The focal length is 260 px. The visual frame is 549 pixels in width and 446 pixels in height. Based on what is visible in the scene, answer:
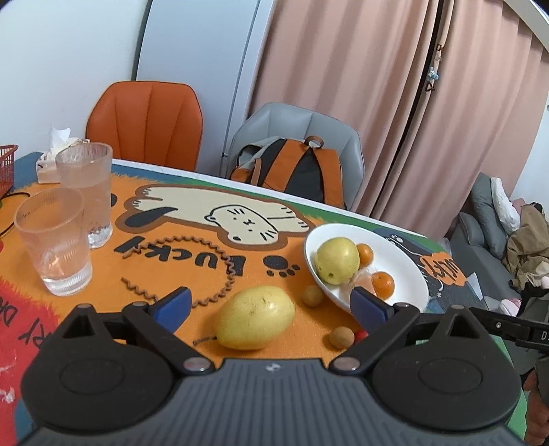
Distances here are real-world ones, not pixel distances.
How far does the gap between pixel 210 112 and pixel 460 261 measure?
1989mm

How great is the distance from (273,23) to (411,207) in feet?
5.119

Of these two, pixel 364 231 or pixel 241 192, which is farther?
pixel 241 192

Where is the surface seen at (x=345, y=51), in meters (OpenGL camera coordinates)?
(0.432, 1.043, -1.190)

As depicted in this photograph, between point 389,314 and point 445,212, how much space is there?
214.6cm

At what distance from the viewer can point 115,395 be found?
0.042m

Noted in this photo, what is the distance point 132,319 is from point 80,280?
0.734 ft

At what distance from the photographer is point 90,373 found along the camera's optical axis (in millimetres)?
46

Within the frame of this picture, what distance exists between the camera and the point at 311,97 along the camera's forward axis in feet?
4.509

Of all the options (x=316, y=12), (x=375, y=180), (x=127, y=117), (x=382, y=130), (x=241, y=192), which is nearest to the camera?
(x=241, y=192)

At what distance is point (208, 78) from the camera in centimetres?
91.5

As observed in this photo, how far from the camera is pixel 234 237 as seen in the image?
1.270 ft

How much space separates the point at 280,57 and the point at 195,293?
1439 millimetres

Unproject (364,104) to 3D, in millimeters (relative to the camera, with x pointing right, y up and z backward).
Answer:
(569, 762, -1356)

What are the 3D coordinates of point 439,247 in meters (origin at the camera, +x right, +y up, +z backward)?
(0.436, -0.050, -0.559)

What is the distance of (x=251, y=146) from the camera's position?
823mm

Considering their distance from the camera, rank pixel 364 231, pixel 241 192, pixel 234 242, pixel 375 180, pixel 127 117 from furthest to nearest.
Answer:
1. pixel 375 180
2. pixel 127 117
3. pixel 241 192
4. pixel 364 231
5. pixel 234 242

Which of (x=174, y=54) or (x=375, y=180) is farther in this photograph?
(x=375, y=180)

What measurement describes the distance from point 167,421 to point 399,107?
1730 millimetres

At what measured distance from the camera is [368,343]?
6.9cm

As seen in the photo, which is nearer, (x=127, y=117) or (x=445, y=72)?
(x=127, y=117)

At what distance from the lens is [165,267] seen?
0.986ft

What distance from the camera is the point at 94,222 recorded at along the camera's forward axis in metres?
0.263
